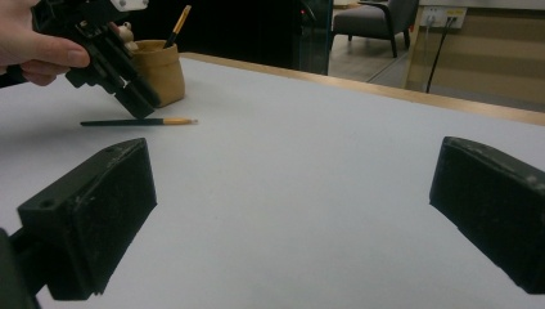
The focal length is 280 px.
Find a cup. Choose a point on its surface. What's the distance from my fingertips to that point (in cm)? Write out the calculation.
Where the fingertips would meet: pixel (294, 175), depth ≈ 11.2 cm
Cup: pixel (157, 71), depth ≈ 37.1 cm
Forward = object depth - fingertip depth = 37.1 - 11.2 = 25.9 cm
Right of the fingertips ≈ -16.1 cm
Down from the fingertips ≈ -12.0 cm
Total distance = sqrt(forward^2 + right^2 + down^2) = sqrt(25.9^2 + (-16.1)^2 + (-12.0)^2) = 32.8 cm
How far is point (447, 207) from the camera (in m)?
0.086
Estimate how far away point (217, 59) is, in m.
0.675
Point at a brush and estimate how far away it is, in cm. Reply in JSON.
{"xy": [138, 121], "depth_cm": 35.0}
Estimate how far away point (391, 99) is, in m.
0.394
